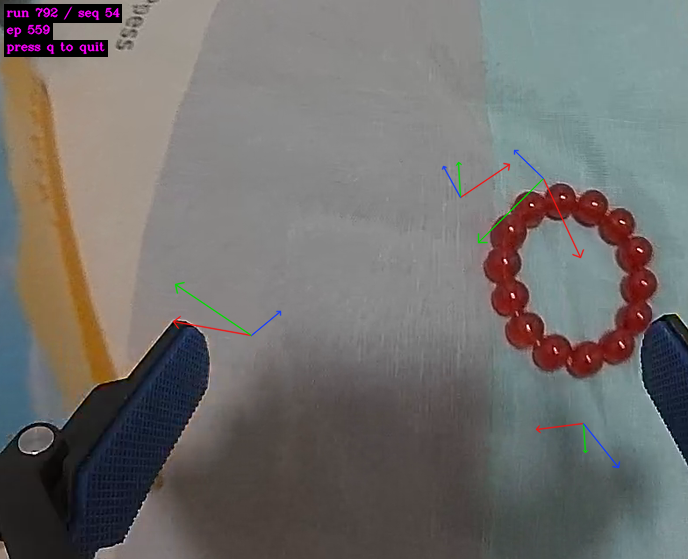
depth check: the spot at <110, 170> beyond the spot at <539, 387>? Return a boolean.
True
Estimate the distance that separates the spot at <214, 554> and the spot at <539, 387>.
14.2 cm
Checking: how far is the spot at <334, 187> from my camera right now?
22.5 cm
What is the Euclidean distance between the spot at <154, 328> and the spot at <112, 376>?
2.9 cm
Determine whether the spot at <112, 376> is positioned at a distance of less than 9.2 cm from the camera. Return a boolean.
False
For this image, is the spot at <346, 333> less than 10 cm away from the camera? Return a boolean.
False
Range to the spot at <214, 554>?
19.2 cm
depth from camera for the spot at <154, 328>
21.9 cm
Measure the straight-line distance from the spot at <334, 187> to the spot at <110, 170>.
11.5 cm
